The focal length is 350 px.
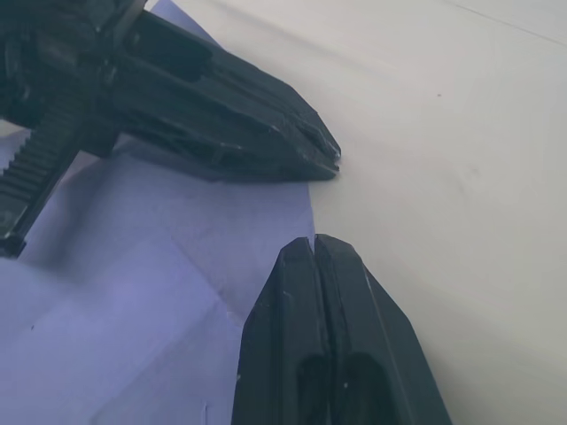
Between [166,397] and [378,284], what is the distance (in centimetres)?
5.4

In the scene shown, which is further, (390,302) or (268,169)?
(268,169)

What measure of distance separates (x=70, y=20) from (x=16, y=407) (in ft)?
0.302

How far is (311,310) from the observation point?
6.3 cm

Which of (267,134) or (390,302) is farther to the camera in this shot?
(267,134)

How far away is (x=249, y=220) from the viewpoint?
10.2 centimetres

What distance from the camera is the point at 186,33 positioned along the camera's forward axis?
94mm

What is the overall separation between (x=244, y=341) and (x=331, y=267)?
0.074 feet

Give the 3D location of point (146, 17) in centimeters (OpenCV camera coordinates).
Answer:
(-3.6, -5.1, 9.0)

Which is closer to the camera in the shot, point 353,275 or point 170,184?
point 353,275

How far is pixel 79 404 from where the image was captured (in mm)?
79

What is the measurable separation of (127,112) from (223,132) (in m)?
0.025

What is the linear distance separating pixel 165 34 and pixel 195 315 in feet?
0.243

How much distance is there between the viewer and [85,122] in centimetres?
9.2

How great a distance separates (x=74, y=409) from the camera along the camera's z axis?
79mm

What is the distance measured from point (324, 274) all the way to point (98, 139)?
0.081 metres

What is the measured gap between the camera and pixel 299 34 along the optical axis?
160 mm

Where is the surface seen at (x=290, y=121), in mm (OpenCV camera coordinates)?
(2, -25, 98)

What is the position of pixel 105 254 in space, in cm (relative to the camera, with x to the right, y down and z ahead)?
(-5.1, 1.3, 9.8)

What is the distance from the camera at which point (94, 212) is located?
0.346 ft

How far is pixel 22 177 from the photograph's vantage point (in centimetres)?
8.7
